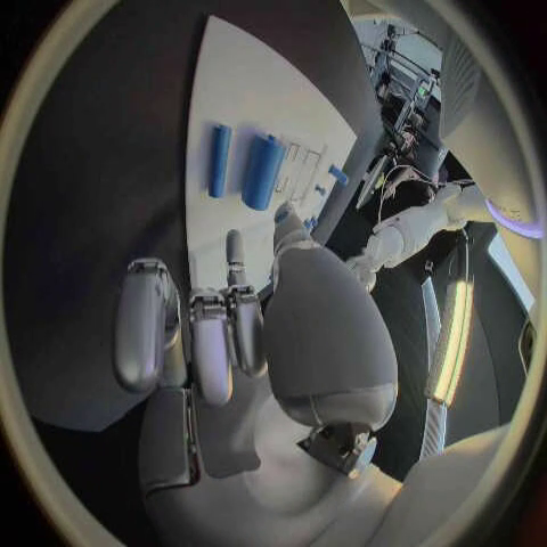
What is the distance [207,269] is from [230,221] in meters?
0.063

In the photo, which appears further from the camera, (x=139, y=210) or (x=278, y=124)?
(x=278, y=124)

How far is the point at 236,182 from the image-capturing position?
152mm

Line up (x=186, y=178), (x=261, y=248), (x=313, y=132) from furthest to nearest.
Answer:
(x=261, y=248)
(x=313, y=132)
(x=186, y=178)

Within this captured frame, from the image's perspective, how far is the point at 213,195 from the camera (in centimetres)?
12.3

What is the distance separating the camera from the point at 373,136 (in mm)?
370

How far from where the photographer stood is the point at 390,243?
0.341 meters

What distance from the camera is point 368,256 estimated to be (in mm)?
390

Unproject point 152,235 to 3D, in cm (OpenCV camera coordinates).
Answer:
(-10.5, -2.7, 11.2)

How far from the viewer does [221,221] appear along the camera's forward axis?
0.556ft

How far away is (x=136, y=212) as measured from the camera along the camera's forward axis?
3.50 inches

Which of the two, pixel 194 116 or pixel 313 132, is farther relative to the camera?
pixel 313 132

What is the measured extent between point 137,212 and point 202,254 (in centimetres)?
9.1

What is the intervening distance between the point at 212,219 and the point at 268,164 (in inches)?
2.97

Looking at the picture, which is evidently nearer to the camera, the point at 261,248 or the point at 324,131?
the point at 324,131

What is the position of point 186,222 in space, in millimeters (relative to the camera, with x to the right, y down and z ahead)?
(-81, -39, 134)

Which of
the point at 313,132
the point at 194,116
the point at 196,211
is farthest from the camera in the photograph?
the point at 313,132

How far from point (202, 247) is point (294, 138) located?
0.160m

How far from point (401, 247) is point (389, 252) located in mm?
44

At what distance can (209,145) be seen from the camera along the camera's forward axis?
0.104 meters

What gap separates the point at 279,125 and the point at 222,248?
0.142 meters

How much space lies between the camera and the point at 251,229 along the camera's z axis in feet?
0.730

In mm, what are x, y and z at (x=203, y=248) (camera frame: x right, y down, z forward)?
(-79, -23, 172)
